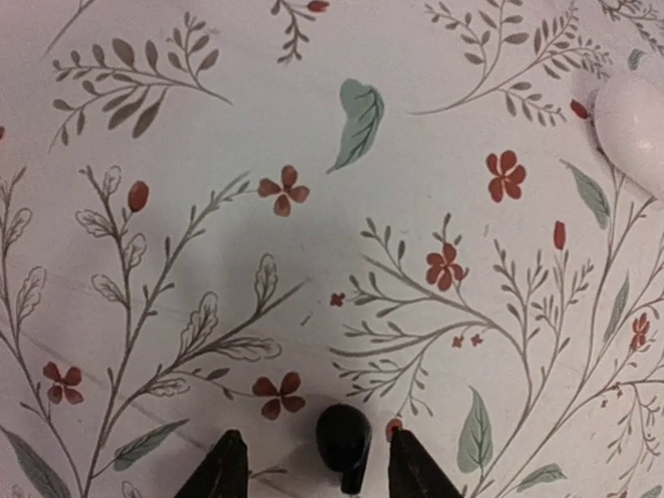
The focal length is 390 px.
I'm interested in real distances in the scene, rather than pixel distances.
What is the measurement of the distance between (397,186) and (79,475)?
12.9cm

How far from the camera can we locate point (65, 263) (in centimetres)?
8.9

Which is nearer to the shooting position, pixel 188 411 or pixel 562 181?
pixel 188 411

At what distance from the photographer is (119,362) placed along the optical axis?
0.09 meters

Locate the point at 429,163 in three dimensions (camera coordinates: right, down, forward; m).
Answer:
(0.028, -0.024, 0.108)

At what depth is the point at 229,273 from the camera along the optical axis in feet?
0.32

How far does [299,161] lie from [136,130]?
4.5cm

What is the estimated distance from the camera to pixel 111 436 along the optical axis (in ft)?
0.30

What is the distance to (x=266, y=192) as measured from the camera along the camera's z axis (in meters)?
0.10

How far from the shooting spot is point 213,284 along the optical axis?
0.10m

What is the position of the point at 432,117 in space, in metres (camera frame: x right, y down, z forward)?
(0.029, -0.038, 0.108)

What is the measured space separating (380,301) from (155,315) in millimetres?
60

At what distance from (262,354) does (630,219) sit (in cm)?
14.5

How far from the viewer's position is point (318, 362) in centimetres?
10.2

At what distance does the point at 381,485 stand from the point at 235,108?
0.12m

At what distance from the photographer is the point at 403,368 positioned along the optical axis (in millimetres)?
107

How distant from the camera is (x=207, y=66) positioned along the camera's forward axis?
96mm

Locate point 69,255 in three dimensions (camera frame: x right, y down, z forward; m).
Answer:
(-0.070, 0.002, 0.089)

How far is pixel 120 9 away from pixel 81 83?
0.03m

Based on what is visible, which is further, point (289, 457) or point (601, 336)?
point (601, 336)
